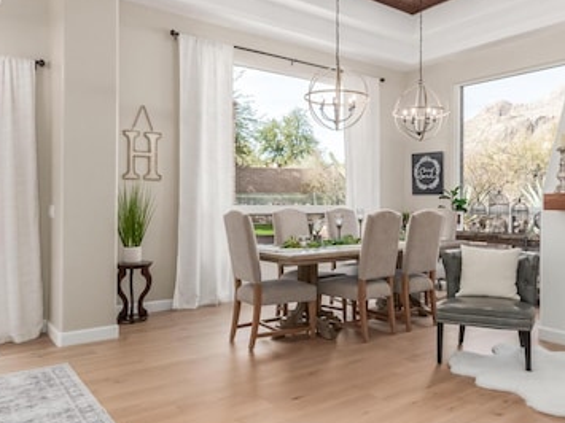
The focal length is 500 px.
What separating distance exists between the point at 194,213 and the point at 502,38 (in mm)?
4076

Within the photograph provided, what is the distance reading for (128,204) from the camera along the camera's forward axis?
5246 mm

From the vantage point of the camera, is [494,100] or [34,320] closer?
[34,320]

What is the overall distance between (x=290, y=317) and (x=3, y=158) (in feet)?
8.89

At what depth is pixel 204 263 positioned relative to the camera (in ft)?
18.5

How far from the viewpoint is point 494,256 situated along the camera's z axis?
144 inches

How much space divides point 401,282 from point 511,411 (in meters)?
1.94

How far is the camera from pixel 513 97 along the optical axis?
19.5 feet

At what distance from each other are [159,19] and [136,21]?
249mm

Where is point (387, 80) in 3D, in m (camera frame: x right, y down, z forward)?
(1.57, -1.94, 7.22)

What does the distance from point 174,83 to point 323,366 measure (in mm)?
3490

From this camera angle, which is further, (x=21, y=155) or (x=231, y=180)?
(x=231, y=180)

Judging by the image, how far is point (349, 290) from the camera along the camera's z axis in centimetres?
425

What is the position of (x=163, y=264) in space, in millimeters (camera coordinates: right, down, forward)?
(-1230, 560, 5546)

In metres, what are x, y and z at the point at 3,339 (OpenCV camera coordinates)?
(-2.24, 1.04, 4.46)

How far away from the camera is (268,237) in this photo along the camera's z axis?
613 centimetres

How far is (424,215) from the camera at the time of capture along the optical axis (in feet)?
14.2

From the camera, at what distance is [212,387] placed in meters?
3.27

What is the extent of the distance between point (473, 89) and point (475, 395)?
4.70 meters

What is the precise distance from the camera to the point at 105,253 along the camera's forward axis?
448cm

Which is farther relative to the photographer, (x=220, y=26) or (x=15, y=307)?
(x=220, y=26)
